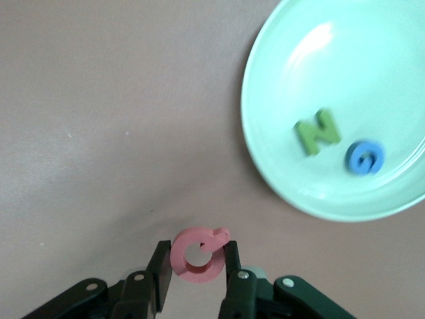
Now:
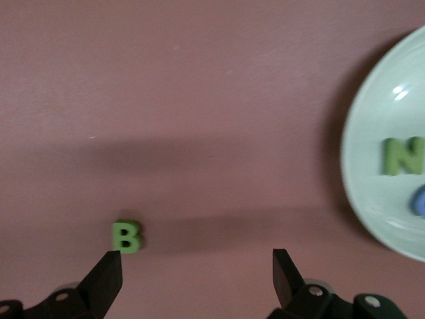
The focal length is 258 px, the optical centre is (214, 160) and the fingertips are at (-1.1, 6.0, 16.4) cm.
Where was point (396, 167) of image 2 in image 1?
[316, 145]
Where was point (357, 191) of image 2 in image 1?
[290, 184]
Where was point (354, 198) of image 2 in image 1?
[282, 190]
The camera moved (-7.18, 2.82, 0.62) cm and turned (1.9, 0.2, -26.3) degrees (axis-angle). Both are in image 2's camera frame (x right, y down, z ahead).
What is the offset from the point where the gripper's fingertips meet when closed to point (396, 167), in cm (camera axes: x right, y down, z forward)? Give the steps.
Match in image 1: (316, 145)
Lens distortion: small
Without the rotation = (316, 145) rotated by (-1.9, -0.2, 26.3) degrees = (309, 200)
Parallax in x = 309 - 396 = -87 px
Pixels from centre = 309 - 214 = 95 px
Depth = (focal length * move right - pixels from centre * move ahead) / parallax = (258 * (-7.18) - 95 * 0.62) / (-87) = (-1852.44 - 58.9) / (-87) = -1911.34 / (-87) = 22.0 cm
Right of the camera: about 15.8 cm
Down from the camera: about 0.6 cm
From the fingertips = (right, down, depth) - fingertips = (15.8, 0.6, 22.0) - (-1.1, 6.0, 16.4) = (16.9, -5.4, 5.6) cm
If I closed now, would that point be between the fingertips? no
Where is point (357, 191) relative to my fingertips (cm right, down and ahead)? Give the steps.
Match in image 1: (290, 184)
Lens distortion: small
Without the rotation = (290, 184) rotated by (-1.9, -0.2, 26.3) degrees = (269, 224)
Parallax in x = 269 - 357 = -88 px
Pixels from centre = 269 - 214 = 55 px
Depth = (focal length * move right - pixels from centre * move ahead) / parallax = (258 * (-7.18) - 55 * 0.62) / (-88) = (-1852.44 - 34.1) / (-88) = -1886.54 / (-88) = 21.4 cm
Right of the camera = (x - centre x) * depth / focal length = (357 - 214) * 21.4 / 258 = 11.9 cm
Down from the camera = (y - centre y) * depth / focal length = (191 - 160) * 21.4 / 258 = 2.6 cm
From the fingertips = (right, down, depth) - fingertips = (11.9, 2.6, 21.4) - (-1.1, 6.0, 16.4) = (13.0, -3.4, 5.0) cm
If I closed now, would that point be between the fingertips? no
